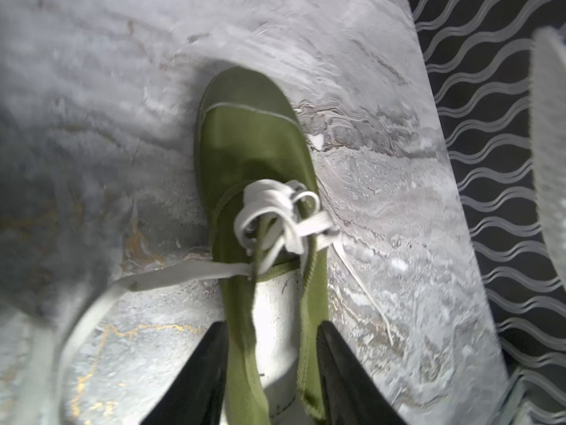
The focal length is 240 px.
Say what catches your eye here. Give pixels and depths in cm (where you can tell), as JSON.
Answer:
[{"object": "green shoe", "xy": [251, 144], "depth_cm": 17.3}, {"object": "counter", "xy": [401, 228], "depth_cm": 31.8}, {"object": "laces", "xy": [277, 217]}]

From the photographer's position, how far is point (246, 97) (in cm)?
17.7

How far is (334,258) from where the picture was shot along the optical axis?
0.824 feet

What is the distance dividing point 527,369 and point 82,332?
0.627 meters

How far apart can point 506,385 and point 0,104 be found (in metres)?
0.669

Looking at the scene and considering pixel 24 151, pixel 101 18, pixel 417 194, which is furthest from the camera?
pixel 417 194

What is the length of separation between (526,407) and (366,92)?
0.557m

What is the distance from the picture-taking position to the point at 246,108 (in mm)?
175

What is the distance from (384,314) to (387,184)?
145 millimetres

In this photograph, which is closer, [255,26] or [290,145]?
[290,145]

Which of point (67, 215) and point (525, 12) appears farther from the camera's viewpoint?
point (525, 12)

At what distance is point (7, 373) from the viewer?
0.124m

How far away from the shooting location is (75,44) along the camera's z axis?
15.2cm

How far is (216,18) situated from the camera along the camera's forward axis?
209 millimetres

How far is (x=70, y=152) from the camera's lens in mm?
145

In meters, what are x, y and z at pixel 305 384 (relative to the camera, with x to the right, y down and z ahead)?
(0.014, 0.104, 0.164)

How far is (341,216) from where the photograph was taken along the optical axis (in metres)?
0.263

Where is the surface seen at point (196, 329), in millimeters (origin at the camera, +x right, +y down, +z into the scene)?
(-62, 77, 175)
